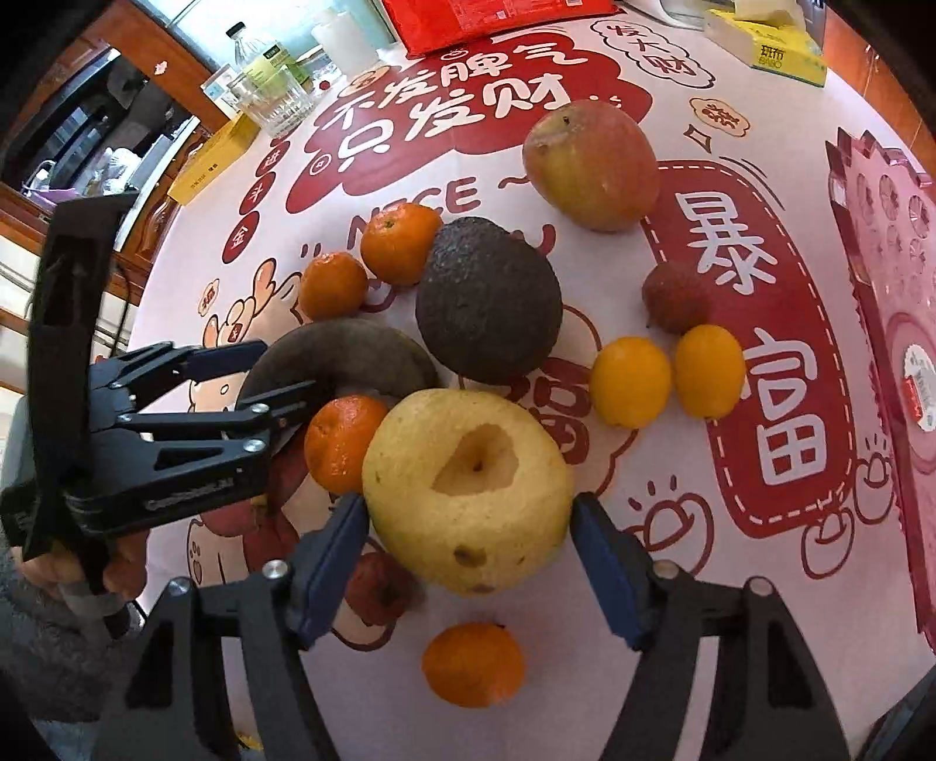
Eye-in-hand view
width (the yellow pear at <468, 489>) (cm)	6.6
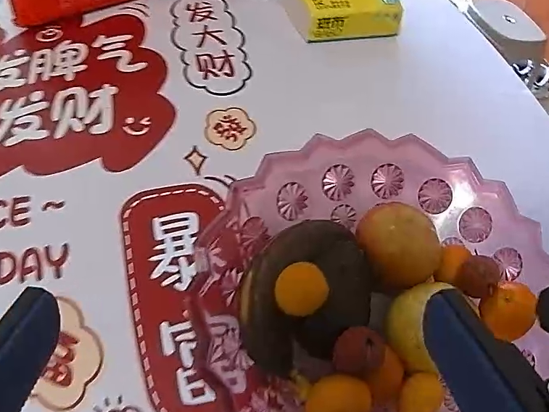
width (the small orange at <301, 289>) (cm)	3.4
